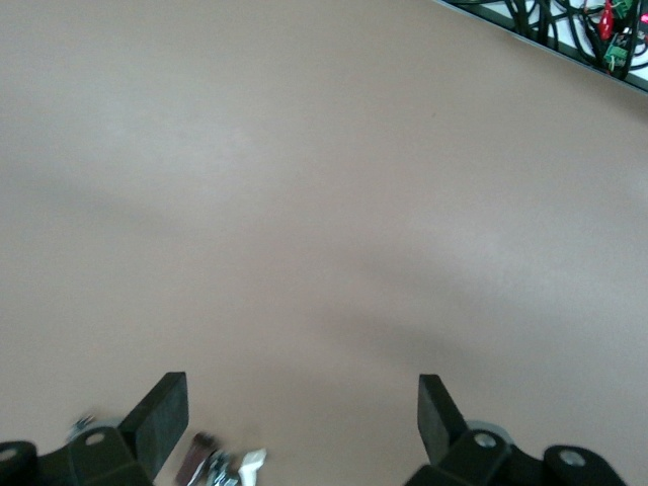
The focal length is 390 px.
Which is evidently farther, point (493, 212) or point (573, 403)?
point (573, 403)

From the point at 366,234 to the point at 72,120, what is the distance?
1.167 feet

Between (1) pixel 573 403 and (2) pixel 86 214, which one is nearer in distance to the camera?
(2) pixel 86 214

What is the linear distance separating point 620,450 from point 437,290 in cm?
33.0

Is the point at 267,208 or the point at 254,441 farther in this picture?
the point at 254,441

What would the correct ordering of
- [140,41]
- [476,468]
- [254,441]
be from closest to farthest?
[476,468] < [140,41] < [254,441]

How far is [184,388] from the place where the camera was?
5.90 inches

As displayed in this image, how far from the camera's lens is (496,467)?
0.309 ft

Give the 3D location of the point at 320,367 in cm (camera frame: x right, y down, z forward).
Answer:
(-0.8, 14.7, 48.1)

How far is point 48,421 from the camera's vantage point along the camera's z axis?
47.4 centimetres

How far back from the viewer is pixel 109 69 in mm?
431

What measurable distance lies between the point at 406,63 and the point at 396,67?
1.2cm

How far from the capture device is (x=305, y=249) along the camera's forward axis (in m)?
0.46

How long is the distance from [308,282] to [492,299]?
227 millimetres

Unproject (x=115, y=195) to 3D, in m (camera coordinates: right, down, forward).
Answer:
(-0.242, -0.059, 0.447)

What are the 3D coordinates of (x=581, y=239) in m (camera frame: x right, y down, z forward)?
(0.311, -0.010, 0.476)

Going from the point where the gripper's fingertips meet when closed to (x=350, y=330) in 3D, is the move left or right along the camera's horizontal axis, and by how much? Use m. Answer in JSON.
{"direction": "right", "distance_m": 0.039}

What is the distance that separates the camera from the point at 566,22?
1.429 ft

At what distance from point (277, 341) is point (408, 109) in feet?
1.03

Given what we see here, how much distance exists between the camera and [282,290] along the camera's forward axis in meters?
0.47

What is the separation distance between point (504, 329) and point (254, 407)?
0.33 m

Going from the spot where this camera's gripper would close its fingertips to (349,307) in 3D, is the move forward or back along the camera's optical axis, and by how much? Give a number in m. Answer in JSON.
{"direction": "forward", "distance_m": 0.309}

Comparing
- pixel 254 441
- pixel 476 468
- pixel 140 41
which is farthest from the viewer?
pixel 254 441

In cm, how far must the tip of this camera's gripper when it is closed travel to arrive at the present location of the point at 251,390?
34.6

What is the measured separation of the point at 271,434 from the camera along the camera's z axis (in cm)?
48.8

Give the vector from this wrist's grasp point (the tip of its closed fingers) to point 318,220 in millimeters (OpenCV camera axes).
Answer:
(0, -94, 296)

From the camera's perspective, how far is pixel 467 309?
1.575 feet
